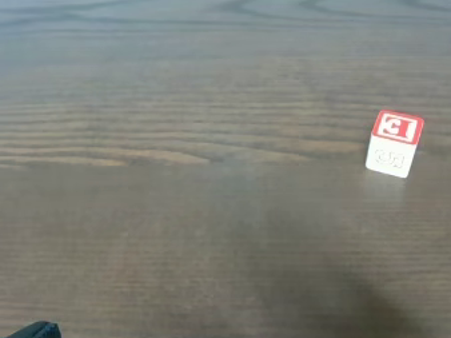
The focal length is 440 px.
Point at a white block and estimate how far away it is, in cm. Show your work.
Location: (396, 131)
Opposite edges: (385, 172), (401, 114)
Span in the image = sqrt((401 - 385)**2 + (172 - 114)**2) = 60 px
Actual span ~ 4.0 cm
Distance = focal length * actual span / span in the image = 440 * 4.0 / 60 = 29.3 cm
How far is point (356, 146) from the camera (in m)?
0.32
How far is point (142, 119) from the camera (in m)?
0.35
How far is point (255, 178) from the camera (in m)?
0.30
